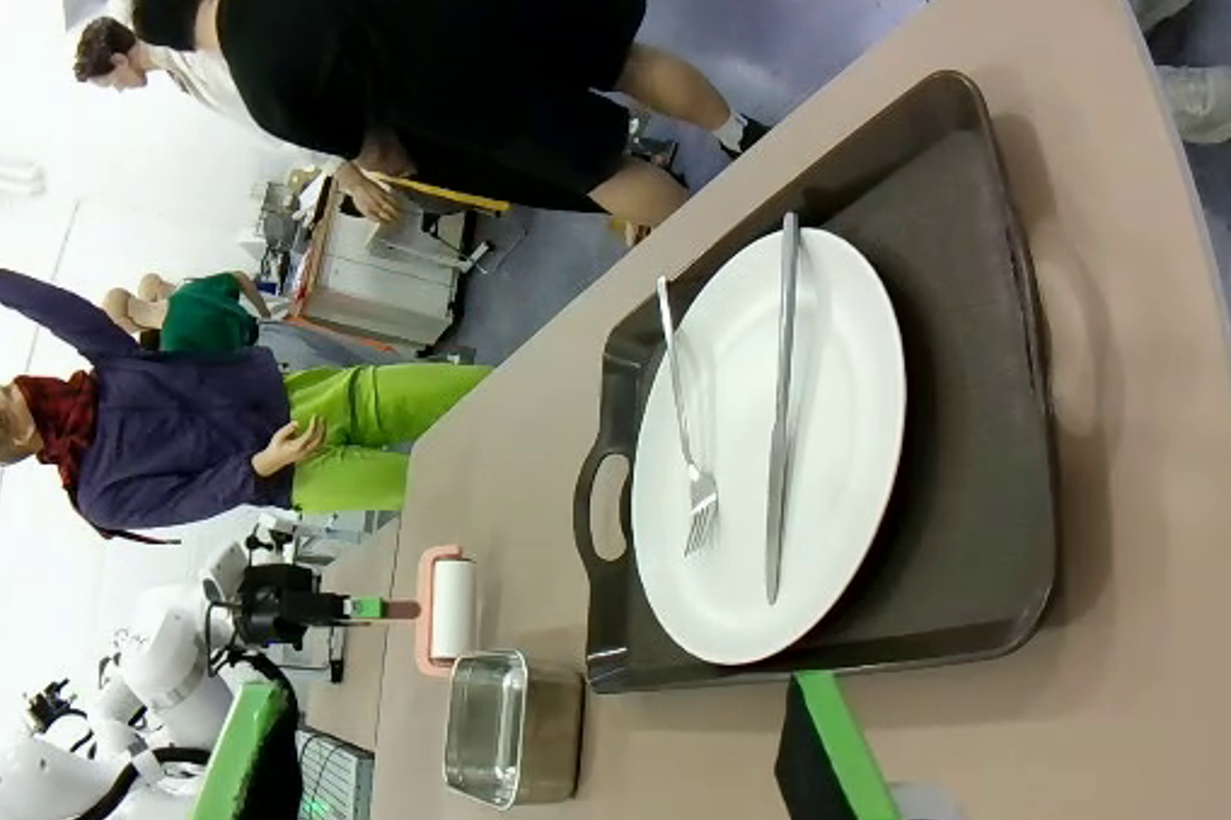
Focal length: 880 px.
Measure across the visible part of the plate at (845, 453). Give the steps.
Actual size: about 25.4 cm
Edges: (728, 664), (810, 231)
Apparent size = sqrt((810 - 728)^2 + (664 - 231)^2) = 441 px
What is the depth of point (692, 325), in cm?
58.8
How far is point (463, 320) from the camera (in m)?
4.107
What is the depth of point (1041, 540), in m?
0.321
